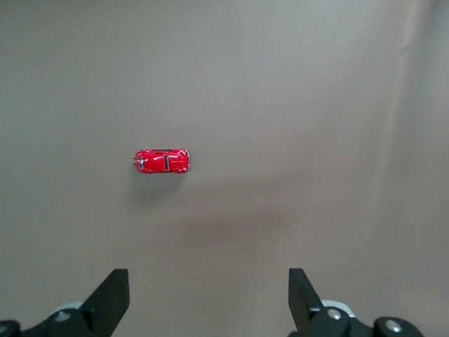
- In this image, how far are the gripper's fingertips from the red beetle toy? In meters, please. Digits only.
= 0.373
